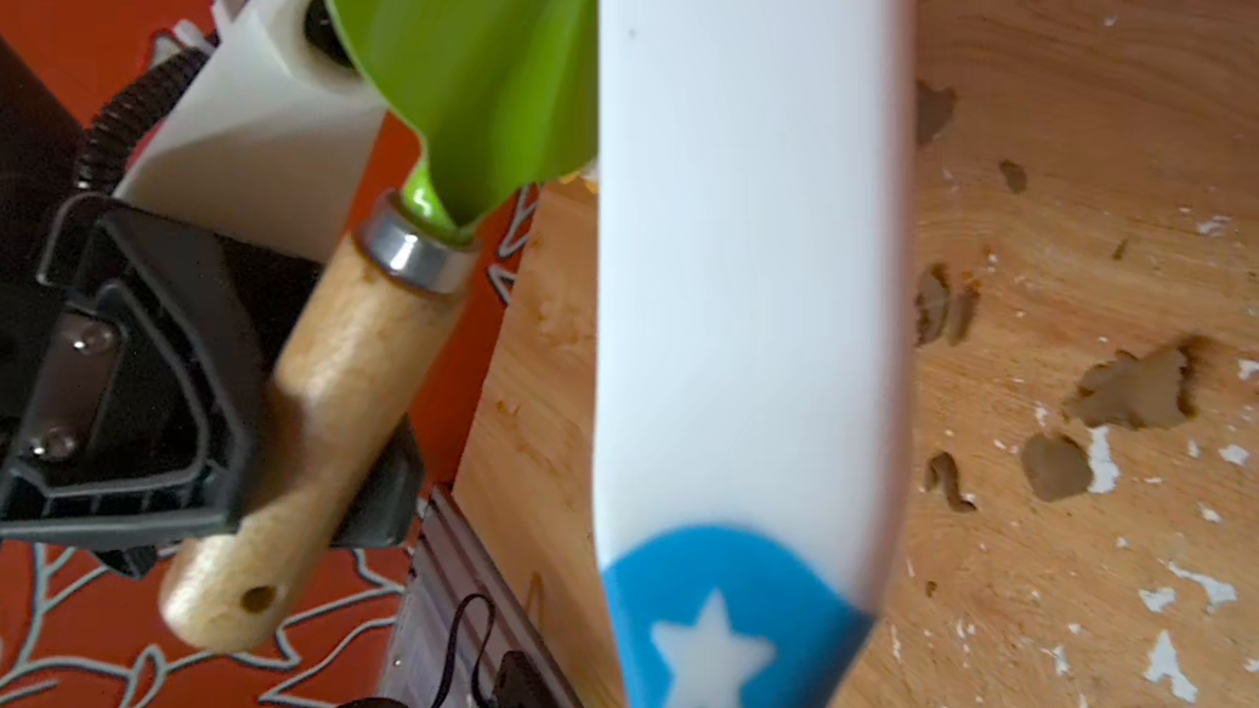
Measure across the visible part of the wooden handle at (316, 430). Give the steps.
Real span ≈ 7.4 cm
Edge pixels: (198, 647), (396, 284)
Span in pixels = √((396 - 198)² + (647 - 284)²) = 413 px
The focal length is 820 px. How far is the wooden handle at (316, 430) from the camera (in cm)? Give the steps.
Distance from the camera = focal length · real span / span in pixels = 820 · 7.4 / 413 = 14.7 cm
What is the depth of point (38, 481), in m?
0.165
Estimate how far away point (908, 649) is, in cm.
29.6
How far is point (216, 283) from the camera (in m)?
0.164
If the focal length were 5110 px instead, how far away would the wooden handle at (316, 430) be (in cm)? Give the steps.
Distance from the camera = focal length · real span / span in pixels = 5110 · 7.4 / 413 = 91.6 cm
